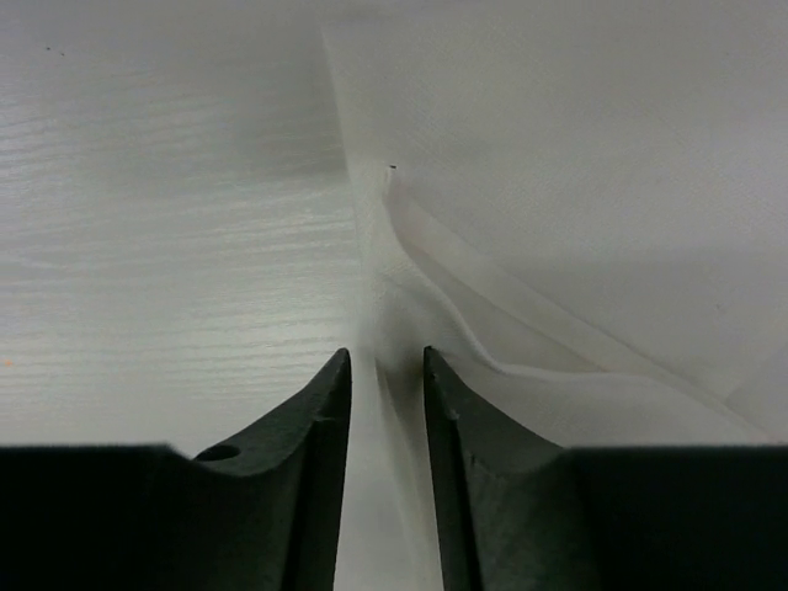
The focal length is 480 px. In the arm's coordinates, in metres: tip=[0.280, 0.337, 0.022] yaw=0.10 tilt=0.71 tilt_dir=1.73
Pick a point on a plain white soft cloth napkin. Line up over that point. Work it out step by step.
Plain white soft cloth napkin: pixel (573, 230)
Where the gripper would land: (387, 354)
Offset right in the picture: about 0.058 m
Offset up in the picture: about 0.040 m
Picture right, in the arm's axes = (cos(yaw), sin(yaw)) = (cos(0.10), sin(0.10)) = (0.995, 0.100)
Picture up, in the arm's axes = (-sin(yaw), cos(yaw)) = (-0.100, 0.995)
Move = offset right * picture right + offset up * picture up = 0.058 * (0.995, 0.100) + 0.040 * (-0.100, 0.995) = (0.054, 0.046) m
New position = tip + move = (0.280, 0.337) + (0.054, 0.046) = (0.334, 0.383) m
Length of the move = sqrt(0.054^2 + 0.046^2) = 0.071 m
Already lined up (within 0.02 m)? 0.071 >= 0.02, so no
